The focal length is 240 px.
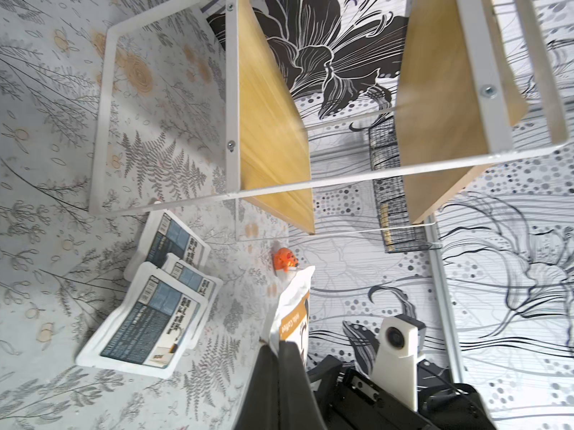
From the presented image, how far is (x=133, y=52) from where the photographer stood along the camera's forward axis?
0.30 metres

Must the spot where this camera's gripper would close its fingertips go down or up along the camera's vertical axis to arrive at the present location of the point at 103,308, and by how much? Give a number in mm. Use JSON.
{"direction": "down", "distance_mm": 37}

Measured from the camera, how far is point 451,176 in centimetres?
21.5

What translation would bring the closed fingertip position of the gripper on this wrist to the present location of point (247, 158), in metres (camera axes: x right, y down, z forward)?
(-0.029, -0.096, 0.111)

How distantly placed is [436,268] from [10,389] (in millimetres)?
865

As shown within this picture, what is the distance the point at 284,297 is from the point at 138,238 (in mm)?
247

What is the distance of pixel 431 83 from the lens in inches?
9.26

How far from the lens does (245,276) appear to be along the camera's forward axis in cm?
52.2

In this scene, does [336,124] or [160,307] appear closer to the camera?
[160,307]

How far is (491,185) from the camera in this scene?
30.96 inches

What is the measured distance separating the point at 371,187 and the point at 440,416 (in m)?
0.69

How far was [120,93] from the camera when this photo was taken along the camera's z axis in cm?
27.5

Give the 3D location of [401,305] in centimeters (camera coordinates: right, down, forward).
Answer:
(34.9, 26.2, 76.4)

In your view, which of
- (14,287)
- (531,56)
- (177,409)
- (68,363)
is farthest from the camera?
(177,409)

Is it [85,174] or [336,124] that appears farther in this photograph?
[336,124]

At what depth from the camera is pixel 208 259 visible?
16.00 inches

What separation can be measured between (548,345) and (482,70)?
33.05 inches

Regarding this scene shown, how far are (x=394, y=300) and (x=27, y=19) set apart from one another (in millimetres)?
897

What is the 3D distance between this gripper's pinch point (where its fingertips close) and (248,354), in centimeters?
46.7

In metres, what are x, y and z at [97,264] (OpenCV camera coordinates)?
(-0.189, 0.047, 0.231)

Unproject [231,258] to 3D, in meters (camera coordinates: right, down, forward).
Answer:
(-0.111, 0.080, 0.473)

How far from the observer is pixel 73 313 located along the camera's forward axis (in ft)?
0.68

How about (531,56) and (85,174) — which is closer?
(531,56)

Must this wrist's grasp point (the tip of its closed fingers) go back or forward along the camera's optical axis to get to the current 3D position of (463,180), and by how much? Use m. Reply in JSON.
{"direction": "forward", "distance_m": 0.103}

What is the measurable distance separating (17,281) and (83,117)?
0.15 meters

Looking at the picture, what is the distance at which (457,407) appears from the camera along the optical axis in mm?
285

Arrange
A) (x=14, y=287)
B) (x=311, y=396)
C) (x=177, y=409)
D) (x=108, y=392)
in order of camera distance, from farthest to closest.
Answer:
(x=177, y=409) > (x=108, y=392) > (x=14, y=287) > (x=311, y=396)
